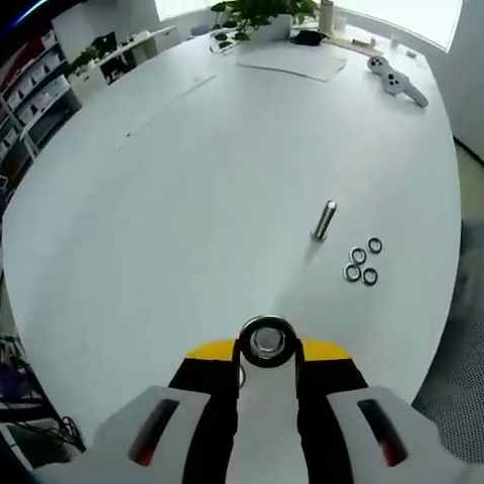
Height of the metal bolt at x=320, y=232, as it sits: 61 millimeters
